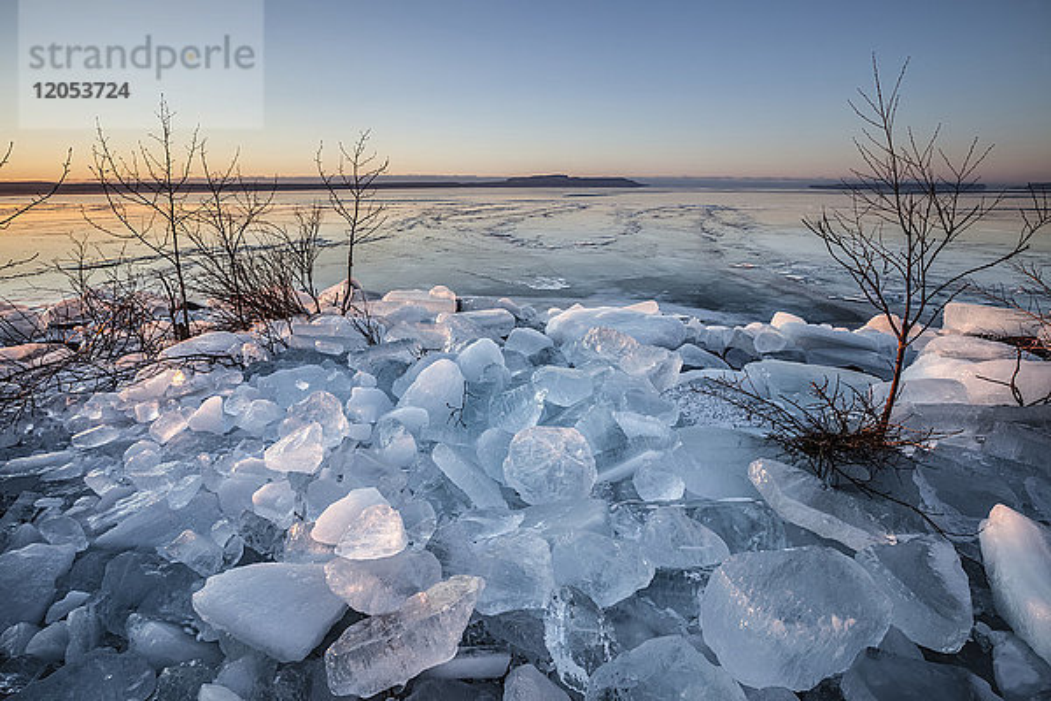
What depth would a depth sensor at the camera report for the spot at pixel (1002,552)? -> Approx. 1.53 meters.
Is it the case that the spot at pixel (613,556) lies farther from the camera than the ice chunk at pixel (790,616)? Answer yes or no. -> Yes.
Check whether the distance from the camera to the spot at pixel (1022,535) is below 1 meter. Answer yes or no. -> No.
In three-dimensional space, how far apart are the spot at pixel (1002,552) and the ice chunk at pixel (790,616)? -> Approx. 0.64 meters.
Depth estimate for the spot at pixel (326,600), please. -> Approx. 1.50 meters.
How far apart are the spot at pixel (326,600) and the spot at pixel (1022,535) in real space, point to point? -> Approx. 1.67 meters.
